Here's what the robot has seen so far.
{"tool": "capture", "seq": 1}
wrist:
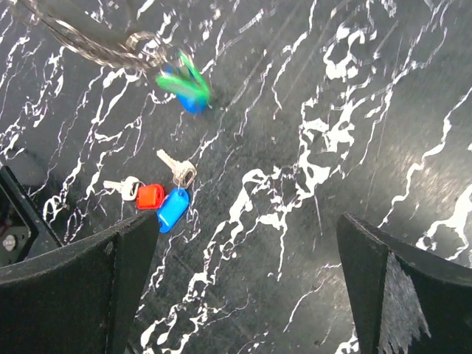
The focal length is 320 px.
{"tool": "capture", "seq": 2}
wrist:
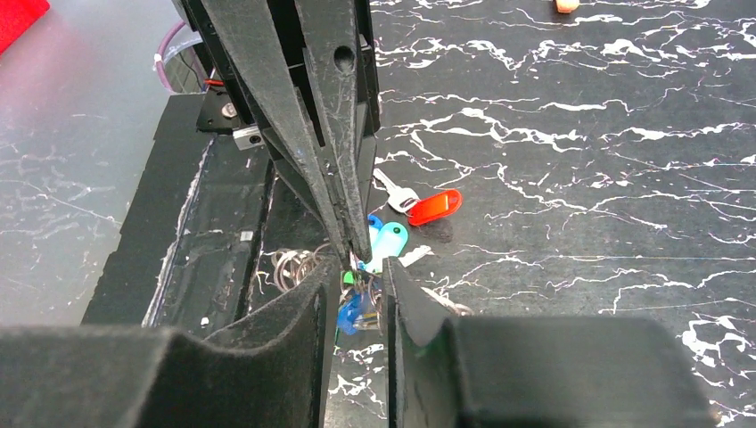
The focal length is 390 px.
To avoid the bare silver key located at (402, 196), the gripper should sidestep left.
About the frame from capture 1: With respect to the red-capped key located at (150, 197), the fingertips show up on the right side of the frame.
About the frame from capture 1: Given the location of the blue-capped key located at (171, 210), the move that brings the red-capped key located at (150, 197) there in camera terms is 0.021 m right, 0.012 m down and 0.003 m back.
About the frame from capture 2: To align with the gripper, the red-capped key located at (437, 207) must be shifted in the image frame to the left.
